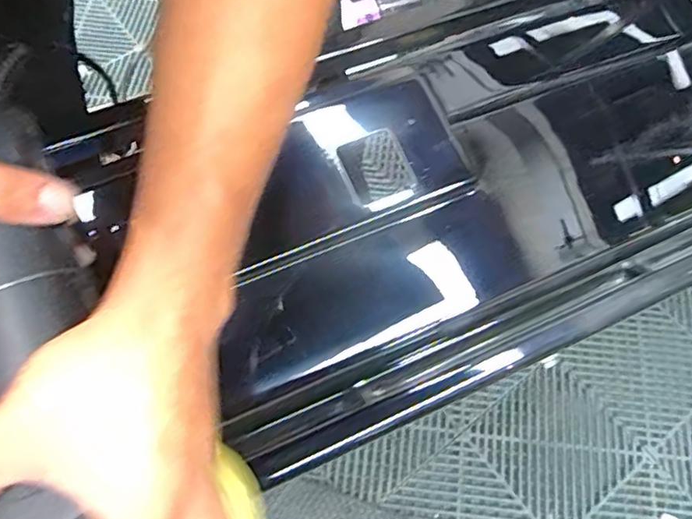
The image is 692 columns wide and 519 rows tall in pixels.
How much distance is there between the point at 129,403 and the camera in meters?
0.24

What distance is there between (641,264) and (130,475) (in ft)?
1.31

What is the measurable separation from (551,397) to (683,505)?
0.23 meters

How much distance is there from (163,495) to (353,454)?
653mm

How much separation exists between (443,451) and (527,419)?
0.458 feet

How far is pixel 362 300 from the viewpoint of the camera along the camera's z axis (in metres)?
0.76

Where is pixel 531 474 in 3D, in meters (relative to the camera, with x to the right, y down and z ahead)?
(0.272, 0.315, 0.825)

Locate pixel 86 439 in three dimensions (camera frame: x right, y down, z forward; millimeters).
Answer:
(-104, 72, 238)

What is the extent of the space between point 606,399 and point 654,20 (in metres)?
0.54

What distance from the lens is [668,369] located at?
875 mm

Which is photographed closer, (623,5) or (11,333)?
(11,333)

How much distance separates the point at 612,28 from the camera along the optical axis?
608 millimetres

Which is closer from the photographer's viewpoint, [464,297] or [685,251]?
[685,251]

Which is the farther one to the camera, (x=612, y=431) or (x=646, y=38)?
(x=612, y=431)

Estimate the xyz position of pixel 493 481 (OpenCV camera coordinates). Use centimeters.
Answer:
(21.4, 32.0, 81.9)

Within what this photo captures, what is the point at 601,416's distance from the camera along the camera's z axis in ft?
2.81

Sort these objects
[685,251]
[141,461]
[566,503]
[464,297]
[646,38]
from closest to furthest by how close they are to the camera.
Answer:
[141,461] < [685,251] < [646,38] < [464,297] < [566,503]

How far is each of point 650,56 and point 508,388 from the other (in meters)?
0.51

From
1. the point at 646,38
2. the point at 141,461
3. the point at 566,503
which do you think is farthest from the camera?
the point at 566,503

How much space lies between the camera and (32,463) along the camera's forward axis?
0.23 meters

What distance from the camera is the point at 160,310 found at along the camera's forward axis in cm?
24.3

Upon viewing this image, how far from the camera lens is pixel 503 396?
875mm

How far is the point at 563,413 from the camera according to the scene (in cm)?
85.8
